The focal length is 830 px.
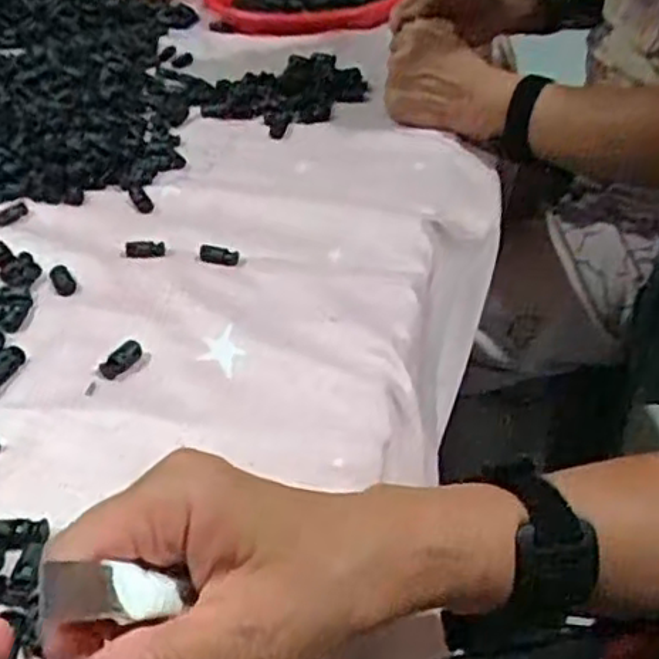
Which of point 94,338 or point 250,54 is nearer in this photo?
point 94,338

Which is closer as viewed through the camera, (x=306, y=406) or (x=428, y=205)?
(x=306, y=406)

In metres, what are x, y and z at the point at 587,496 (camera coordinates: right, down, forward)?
(0.105, 0.068, 0.344)

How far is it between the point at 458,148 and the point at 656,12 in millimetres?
185

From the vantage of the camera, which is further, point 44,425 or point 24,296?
point 24,296

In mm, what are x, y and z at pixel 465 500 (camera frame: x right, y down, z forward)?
(51, 64, 313)

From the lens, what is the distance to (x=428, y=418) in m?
0.588

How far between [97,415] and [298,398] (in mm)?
112

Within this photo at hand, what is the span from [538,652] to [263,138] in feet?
1.667

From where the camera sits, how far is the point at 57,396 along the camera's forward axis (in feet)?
1.525

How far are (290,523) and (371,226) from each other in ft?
1.180

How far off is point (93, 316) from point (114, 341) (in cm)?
3.1

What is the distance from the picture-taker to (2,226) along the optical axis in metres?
0.609

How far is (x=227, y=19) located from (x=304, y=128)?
0.877 ft

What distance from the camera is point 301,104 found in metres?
0.762

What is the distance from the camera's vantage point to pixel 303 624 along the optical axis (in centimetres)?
24.7

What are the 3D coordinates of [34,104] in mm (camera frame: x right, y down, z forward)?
(-253, -193, 698)

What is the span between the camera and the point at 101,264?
0.569 meters

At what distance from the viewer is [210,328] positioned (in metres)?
0.507

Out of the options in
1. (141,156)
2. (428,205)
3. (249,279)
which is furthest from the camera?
(141,156)

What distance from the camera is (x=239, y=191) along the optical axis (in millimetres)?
650

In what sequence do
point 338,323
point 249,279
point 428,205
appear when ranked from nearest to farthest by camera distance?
point 338,323, point 249,279, point 428,205

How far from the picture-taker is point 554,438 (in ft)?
2.550
